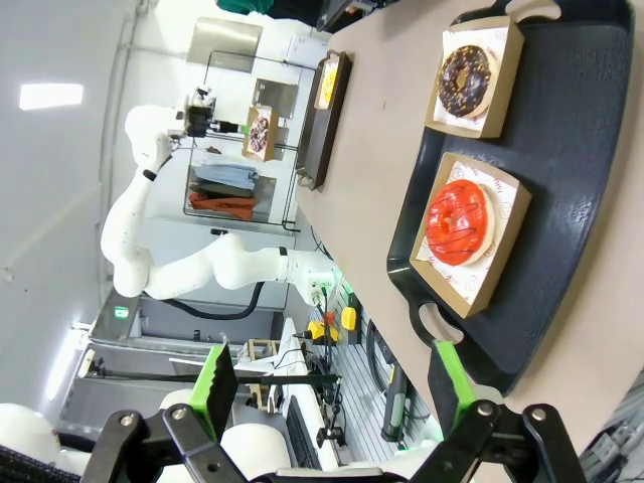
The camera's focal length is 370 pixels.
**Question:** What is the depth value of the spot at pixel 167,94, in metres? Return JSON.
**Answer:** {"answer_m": 3.869}

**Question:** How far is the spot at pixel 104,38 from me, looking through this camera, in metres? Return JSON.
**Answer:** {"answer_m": 2.846}

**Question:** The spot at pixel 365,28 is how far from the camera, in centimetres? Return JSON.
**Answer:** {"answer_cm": 78.4}

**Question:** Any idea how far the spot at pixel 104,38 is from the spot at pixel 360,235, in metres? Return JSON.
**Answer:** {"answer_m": 3.881}

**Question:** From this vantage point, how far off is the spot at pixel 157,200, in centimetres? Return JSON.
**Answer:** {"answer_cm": 430.1}

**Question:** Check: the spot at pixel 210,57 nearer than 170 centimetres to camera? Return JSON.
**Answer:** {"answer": false}

